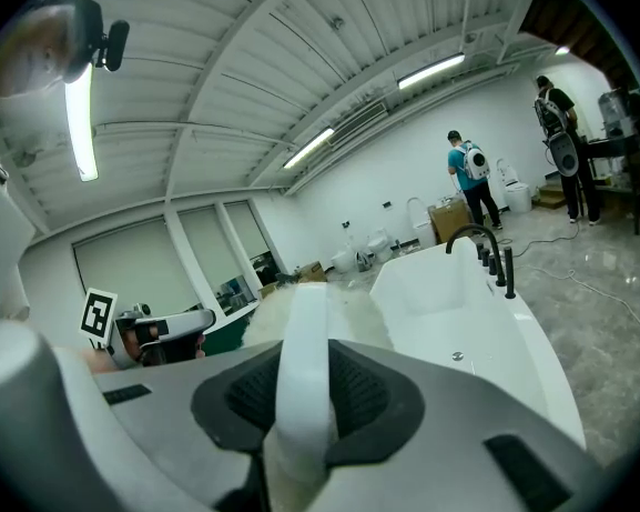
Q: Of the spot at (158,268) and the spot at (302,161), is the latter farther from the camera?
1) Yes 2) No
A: 1
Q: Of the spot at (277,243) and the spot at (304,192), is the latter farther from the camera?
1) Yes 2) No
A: 1
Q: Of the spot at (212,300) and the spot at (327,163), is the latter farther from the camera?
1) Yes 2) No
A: 1
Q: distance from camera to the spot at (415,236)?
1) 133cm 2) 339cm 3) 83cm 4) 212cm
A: 2
